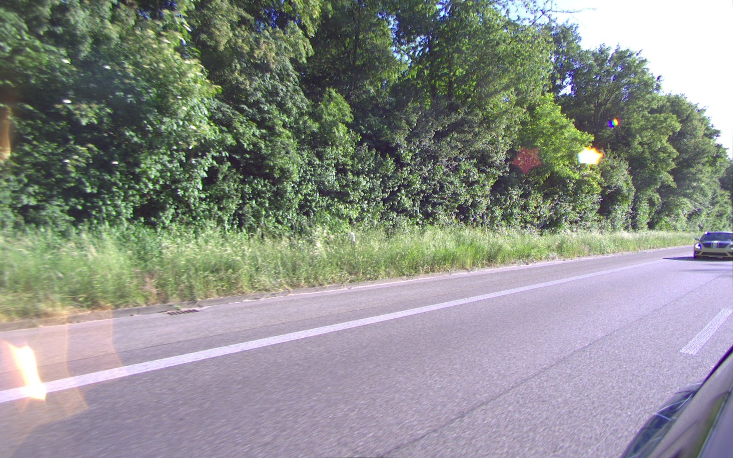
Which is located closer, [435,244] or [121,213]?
[121,213]

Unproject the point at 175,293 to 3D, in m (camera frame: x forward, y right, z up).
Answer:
(7.13, -3.49, -1.24)

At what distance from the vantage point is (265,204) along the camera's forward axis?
40.7 ft

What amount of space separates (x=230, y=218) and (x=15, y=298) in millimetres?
6224

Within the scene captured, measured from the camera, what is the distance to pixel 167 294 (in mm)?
7078

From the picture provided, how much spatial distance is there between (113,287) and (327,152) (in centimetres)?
923

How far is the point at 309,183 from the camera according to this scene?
1329 cm

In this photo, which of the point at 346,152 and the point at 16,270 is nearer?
the point at 16,270

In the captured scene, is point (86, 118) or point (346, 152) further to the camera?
point (346, 152)

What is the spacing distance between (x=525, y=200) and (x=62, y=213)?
21682 mm

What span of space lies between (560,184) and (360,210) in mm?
16631

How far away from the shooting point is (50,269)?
6.41 m

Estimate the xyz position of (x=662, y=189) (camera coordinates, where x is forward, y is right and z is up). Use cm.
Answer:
(4513, 3589, 397)

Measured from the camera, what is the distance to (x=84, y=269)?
6.47 m

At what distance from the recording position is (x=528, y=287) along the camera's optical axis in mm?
9266

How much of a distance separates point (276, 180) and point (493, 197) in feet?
43.2

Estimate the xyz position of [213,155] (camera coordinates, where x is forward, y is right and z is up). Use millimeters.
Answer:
(11883, -4630, 2100)

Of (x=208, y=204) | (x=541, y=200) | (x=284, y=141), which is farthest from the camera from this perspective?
(x=541, y=200)

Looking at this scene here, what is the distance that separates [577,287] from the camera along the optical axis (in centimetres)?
939

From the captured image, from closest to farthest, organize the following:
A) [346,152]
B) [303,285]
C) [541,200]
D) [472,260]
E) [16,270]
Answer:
[16,270] → [303,285] → [472,260] → [346,152] → [541,200]

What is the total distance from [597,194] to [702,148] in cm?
2689

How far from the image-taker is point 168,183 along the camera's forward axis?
1117 centimetres

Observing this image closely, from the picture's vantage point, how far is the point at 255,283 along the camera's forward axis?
8138 millimetres
